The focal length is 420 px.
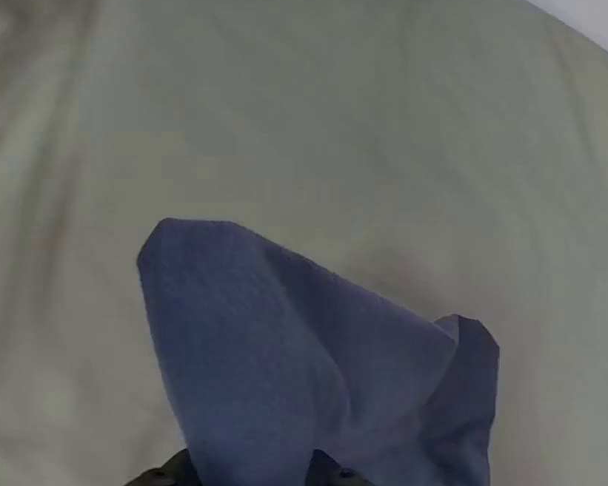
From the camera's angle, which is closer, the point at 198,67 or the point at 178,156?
the point at 178,156

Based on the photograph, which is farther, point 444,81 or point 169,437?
point 444,81

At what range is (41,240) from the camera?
238 millimetres

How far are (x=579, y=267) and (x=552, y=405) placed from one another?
0.15 m

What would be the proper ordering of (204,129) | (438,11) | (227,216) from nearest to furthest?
(227,216) → (204,129) → (438,11)

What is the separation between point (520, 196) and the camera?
389 mm

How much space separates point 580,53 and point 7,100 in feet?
3.35

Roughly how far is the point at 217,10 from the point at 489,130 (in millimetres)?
328

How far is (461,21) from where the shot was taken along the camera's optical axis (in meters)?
0.59

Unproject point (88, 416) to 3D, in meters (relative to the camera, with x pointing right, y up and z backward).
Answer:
(-0.116, -0.094, -0.195)

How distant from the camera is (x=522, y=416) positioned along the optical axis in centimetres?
26.7

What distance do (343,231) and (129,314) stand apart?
0.16 metres

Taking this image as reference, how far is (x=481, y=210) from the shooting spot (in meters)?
0.36

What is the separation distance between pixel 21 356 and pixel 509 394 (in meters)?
0.33

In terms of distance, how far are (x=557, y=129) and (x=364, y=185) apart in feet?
1.15

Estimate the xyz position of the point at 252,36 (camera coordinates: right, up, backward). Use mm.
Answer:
(-50, 218, -408)

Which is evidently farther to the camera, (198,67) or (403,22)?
(403,22)

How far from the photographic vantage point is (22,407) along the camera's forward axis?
0.18 meters

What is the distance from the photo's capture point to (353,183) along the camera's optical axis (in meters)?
0.33

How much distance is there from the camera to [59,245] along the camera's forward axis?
0.790ft

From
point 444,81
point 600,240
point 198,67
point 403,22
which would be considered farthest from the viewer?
point 403,22

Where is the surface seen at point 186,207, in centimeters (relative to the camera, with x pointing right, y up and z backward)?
(-8.0, 2.5, -28.0)

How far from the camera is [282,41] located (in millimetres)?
417
